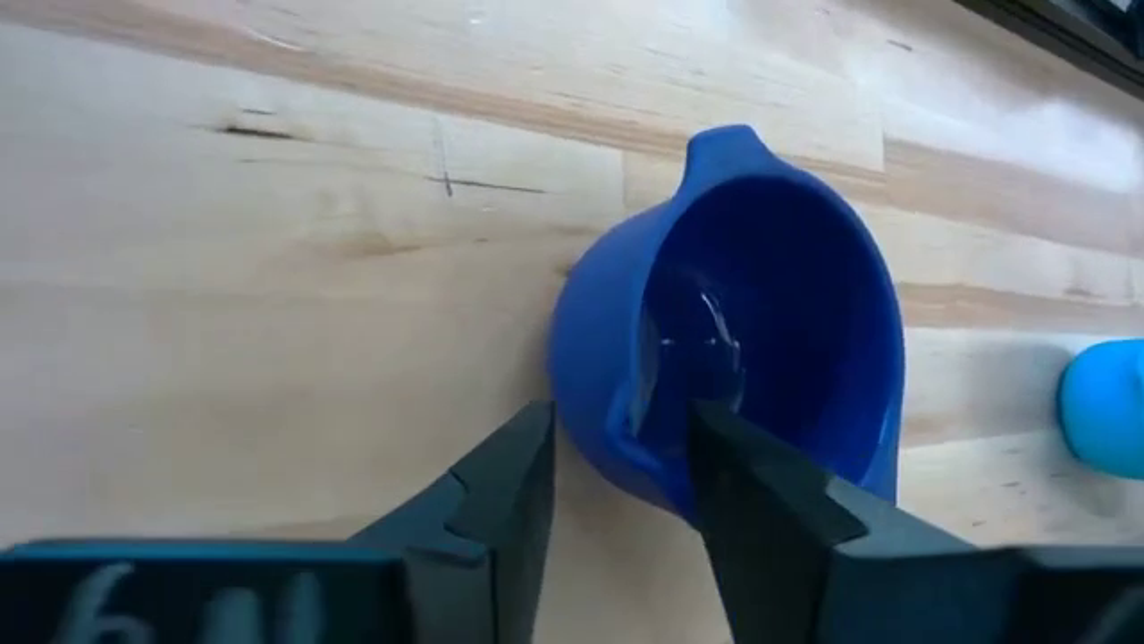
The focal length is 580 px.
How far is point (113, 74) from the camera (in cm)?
10.0
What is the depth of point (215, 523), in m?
0.104
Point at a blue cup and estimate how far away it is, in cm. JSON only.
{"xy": [1101, 381], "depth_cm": 24.6}
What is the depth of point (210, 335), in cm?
10.5
